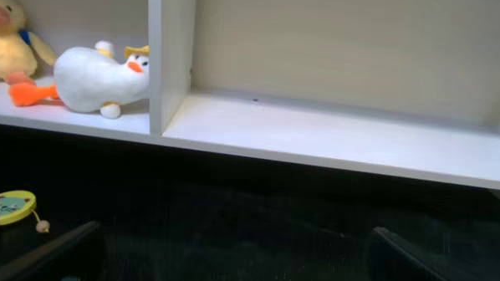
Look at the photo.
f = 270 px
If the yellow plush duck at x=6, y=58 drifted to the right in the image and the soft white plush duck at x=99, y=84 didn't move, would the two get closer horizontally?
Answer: Yes.
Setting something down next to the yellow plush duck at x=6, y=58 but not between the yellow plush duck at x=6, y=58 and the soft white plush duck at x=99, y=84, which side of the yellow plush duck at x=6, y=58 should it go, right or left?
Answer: Left.
